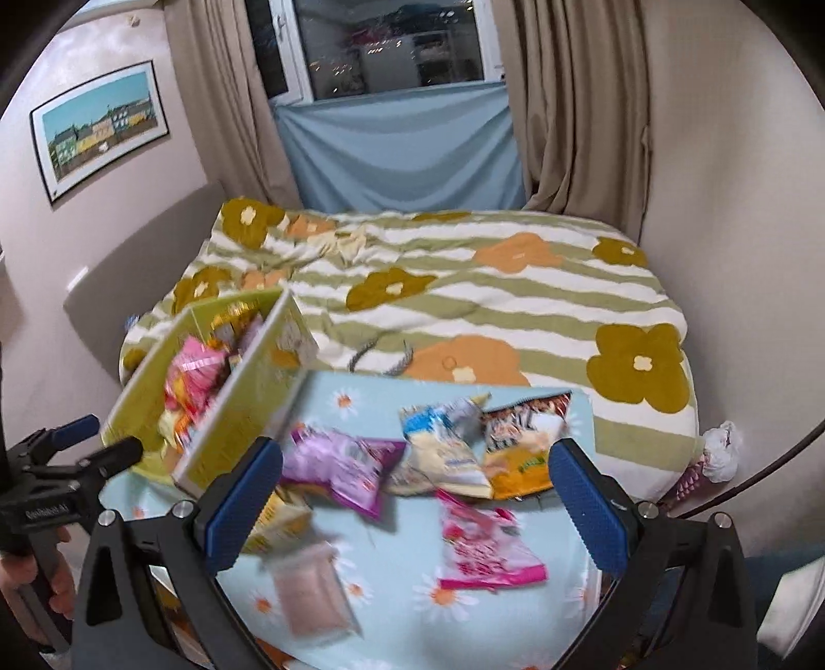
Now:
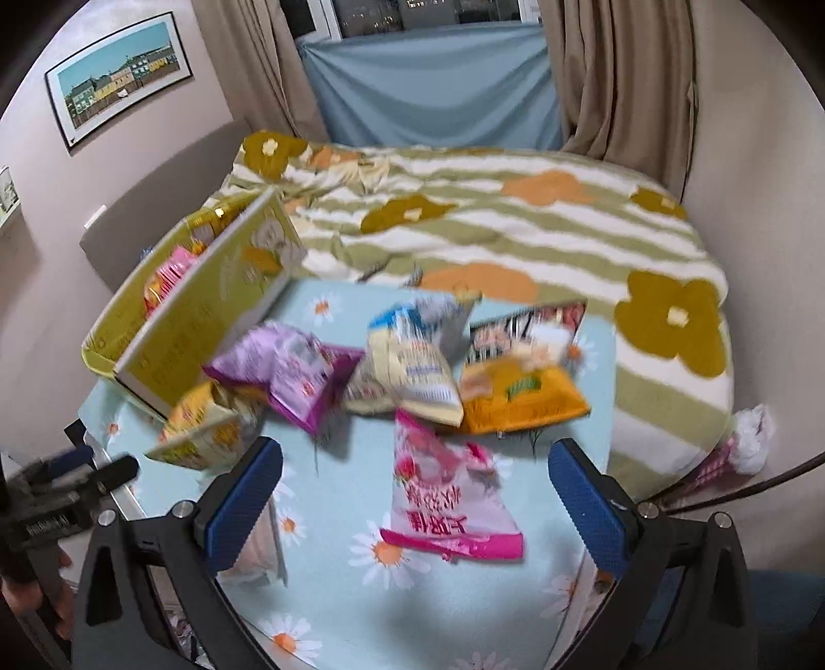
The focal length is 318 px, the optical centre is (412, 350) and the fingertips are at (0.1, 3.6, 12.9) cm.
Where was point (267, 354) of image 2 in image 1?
[326, 459]
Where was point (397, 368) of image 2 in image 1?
[438, 462]
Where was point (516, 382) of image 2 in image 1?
[526, 461]
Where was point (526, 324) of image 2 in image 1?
[528, 417]
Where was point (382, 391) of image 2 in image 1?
[424, 478]
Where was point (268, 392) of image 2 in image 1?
[329, 489]
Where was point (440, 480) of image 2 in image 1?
[482, 537]
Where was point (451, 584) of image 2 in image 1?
[496, 609]
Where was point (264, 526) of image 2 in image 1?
[335, 593]
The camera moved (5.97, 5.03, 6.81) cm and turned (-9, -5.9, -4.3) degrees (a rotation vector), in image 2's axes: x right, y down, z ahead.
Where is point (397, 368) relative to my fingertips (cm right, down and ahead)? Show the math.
Match in image 1: (438, 462)
Lens distortion: small
Corrected for the turn = (438, 462) rotated by (9, 5.9, 4.3) degrees = (463, 412)
Parallax in x = 463 - 397 = 66 px
Pixels from centre = 463 - 412 = 51 px
Depth = (focal length * move right - pixels from centre * move ahead) / parallax = (318 * 5.97 - 51 * 6.81) / 66 = (1898.46 - 347.31) / 66 = 1551.15 / 66 = 23.5 cm
Right of the camera = (x - centre x) * depth / focal length = (397 - 412) * 23.5 / 318 = -1.1 cm
Down from the camera = (y - centre y) * depth / focal length = (368 - 350) * 23.5 / 318 = 1.3 cm
From the fingertips = (right, down, depth) - fingertips = (-1.1, 1.3, 23.5) - (0.1, 3.6, 12.9) = (-1.2, -2.3, 10.6) cm
Would closing now pinch that exact spot? no
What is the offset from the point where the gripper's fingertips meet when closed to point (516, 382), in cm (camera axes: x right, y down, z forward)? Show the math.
Match in image 1: (526, 461)
Lens distortion: too large to triangulate
Estimated depth ~ 21.3 cm
Right of the camera ~ 7.3 cm
Down from the camera ~ 2.3 cm
From the fingertips = (right, down, depth) - fingertips = (7.3, 2.3, 21.3) - (0.1, 3.6, 12.9) = (7.2, -1.3, 8.4) cm
Would closing now pinch that exact spot? no
